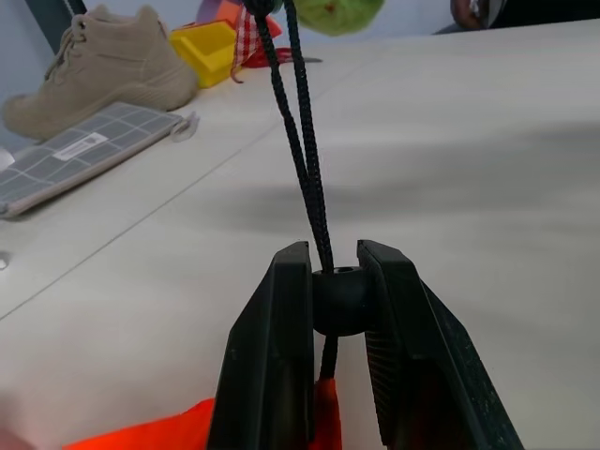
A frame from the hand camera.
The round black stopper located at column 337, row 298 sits 8.0 centimeters from the camera.
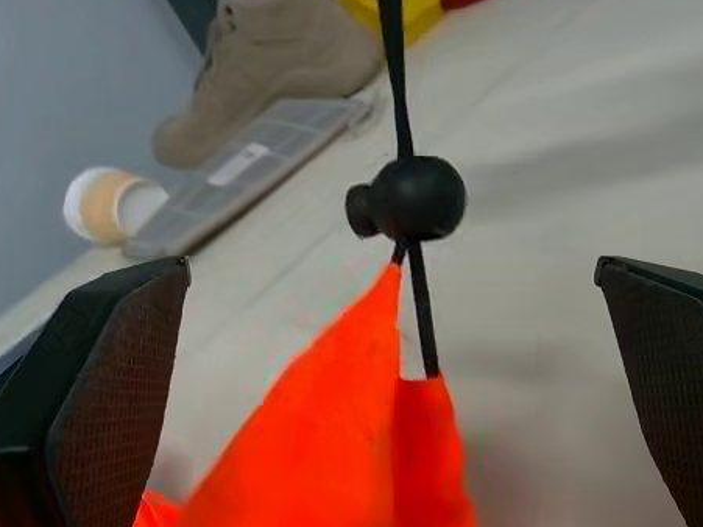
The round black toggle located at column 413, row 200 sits 11.0 centimeters from the camera.
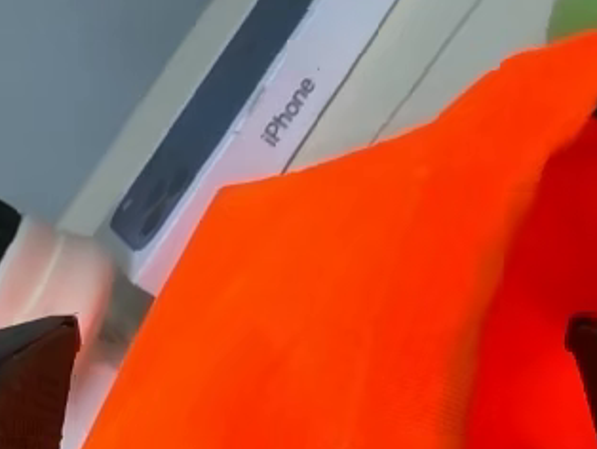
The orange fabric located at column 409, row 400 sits 9.0 centimeters from the camera.
